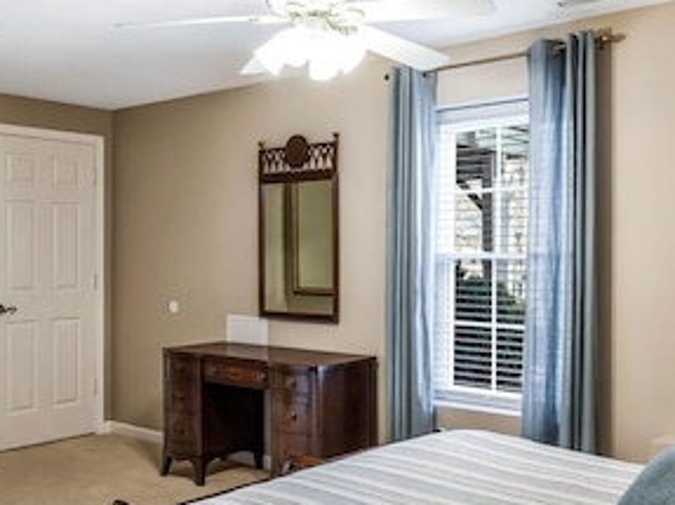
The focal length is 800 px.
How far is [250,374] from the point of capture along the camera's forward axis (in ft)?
14.8

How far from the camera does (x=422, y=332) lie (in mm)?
4239

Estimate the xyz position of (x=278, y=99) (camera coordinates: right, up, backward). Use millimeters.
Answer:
(-372, 967, -5107)

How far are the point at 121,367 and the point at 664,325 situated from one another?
405 centimetres

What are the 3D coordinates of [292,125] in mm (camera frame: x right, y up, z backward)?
(-278, 790, -5022)

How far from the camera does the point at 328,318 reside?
4.81 meters

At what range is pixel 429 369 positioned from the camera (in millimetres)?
4232

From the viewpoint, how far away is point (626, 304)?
3627 mm

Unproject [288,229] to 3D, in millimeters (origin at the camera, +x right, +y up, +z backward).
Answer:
(-310, 146, -5051)

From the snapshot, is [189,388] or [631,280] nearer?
[631,280]

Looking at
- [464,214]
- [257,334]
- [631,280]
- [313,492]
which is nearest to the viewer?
[313,492]

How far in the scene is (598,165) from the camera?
3691 millimetres

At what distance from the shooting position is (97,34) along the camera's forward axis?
4060 millimetres

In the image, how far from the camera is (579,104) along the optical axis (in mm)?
3667

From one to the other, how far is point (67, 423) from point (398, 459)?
4.03 metres

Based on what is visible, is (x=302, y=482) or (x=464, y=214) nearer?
(x=302, y=482)

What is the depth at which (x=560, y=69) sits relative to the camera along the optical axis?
12.3 feet

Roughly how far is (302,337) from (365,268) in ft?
2.17

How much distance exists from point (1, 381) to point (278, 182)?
7.84ft

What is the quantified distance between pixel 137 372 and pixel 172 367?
46.4 inches

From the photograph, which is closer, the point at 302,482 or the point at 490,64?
the point at 302,482

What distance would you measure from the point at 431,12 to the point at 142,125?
12.1 feet

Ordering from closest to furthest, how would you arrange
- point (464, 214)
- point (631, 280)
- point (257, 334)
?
point (631, 280), point (464, 214), point (257, 334)
